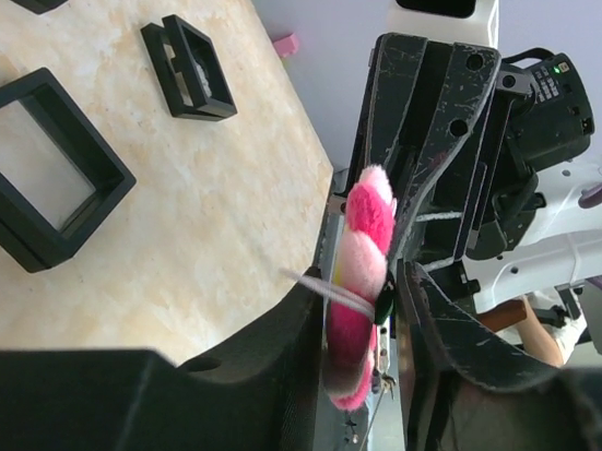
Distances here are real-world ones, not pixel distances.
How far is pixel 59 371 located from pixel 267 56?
60.7cm

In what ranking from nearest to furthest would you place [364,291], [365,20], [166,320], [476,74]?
[364,291], [476,74], [166,320], [365,20]

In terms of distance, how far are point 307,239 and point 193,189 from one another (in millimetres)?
198

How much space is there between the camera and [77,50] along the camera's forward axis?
11.48 inches

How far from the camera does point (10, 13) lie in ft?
0.842

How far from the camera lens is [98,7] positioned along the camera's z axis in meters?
0.323

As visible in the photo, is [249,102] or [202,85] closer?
[202,85]

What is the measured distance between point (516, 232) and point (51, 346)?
300mm

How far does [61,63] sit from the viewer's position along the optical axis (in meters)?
0.278

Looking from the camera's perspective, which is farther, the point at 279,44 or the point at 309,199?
the point at 279,44

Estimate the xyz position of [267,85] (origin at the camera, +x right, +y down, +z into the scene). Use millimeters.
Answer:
(-39, -167, 568)

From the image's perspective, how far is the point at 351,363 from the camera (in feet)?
0.391

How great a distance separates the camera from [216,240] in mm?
364

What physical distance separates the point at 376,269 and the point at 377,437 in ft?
1.515

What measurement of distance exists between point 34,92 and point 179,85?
136 mm

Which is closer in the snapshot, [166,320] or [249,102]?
[166,320]

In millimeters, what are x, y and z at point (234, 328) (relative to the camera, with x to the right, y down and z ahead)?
(-46, 73, 349)

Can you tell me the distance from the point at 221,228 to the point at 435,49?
0.732 ft

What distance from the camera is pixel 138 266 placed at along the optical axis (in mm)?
283

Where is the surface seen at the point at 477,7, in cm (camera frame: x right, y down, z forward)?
(8.7, -10.8, 21.9)

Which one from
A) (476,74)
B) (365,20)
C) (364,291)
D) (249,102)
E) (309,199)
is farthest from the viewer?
(365,20)

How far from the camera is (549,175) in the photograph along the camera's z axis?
34.3 centimetres

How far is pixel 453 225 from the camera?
221 millimetres
